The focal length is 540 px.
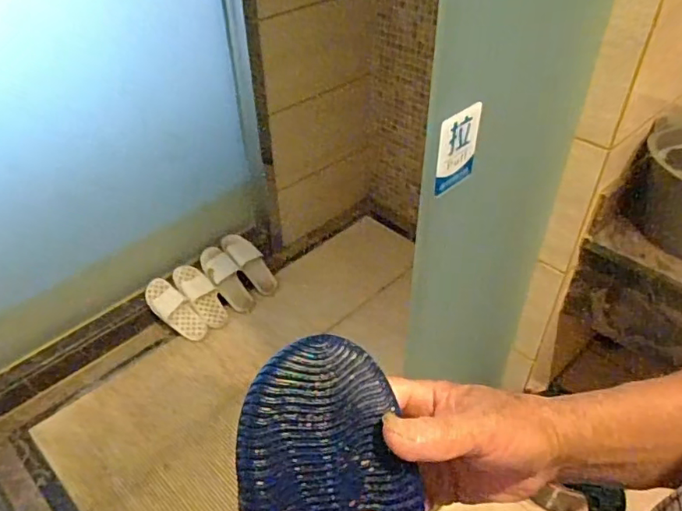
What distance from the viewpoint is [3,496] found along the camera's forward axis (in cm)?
141.8

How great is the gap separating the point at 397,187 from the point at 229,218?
67.5 centimetres

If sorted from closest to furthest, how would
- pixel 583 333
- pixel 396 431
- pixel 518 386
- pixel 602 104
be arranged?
pixel 396 431 < pixel 602 104 < pixel 583 333 < pixel 518 386

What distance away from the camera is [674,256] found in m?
1.072

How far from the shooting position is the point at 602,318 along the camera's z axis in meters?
1.244

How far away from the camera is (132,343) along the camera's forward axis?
1723 millimetres

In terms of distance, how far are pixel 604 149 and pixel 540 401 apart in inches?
31.09

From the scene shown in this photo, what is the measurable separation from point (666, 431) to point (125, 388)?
5.180 feet

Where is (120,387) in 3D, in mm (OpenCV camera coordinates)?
(-670, 401, 1650)

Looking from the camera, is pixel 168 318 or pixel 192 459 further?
pixel 168 318

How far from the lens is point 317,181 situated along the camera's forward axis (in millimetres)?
2096

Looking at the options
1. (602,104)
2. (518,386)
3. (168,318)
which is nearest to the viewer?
(602,104)

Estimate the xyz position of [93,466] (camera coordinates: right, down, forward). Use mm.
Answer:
(-680, 583, 1495)

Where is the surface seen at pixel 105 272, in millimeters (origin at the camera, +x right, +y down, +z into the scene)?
(-766, 54, 1767)

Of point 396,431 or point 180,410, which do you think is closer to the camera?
point 396,431

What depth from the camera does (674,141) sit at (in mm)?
1101

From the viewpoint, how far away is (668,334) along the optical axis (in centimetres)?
112.3

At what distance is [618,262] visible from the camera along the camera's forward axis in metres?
1.110

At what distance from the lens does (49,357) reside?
5.387 ft

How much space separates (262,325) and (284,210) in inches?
19.42

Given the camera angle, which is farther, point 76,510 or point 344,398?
point 76,510

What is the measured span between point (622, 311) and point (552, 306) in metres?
0.147

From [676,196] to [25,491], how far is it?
171.5 centimetres
